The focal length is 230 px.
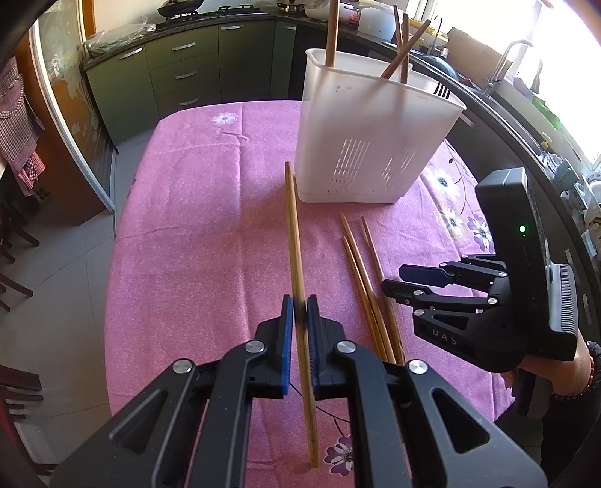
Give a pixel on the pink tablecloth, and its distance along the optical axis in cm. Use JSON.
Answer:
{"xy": [195, 225], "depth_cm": 22.9}

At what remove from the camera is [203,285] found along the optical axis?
0.656ft

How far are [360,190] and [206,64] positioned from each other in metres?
1.558

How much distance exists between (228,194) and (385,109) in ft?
0.613

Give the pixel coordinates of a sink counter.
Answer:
(508, 118)

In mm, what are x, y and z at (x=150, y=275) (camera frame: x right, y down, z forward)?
(-148, 29, 196)

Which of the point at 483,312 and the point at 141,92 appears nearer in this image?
the point at 483,312

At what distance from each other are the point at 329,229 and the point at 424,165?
12.7cm

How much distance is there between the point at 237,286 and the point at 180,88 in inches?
63.38

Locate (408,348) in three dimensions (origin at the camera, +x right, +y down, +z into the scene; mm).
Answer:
(107, 101, 192)

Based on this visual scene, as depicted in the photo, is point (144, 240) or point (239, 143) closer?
point (144, 240)

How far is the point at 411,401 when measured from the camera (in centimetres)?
5.2

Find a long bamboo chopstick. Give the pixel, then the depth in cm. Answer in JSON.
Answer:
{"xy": [295, 240], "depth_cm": 14.8}

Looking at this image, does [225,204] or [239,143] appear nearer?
[225,204]

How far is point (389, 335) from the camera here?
19.7 centimetres

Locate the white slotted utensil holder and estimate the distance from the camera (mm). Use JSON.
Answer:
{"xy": [371, 149], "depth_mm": 188}

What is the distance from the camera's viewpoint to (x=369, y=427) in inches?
1.72

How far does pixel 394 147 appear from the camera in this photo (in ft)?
0.609

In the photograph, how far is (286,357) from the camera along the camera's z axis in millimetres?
76

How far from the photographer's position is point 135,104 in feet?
3.342

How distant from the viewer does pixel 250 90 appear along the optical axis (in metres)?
1.449
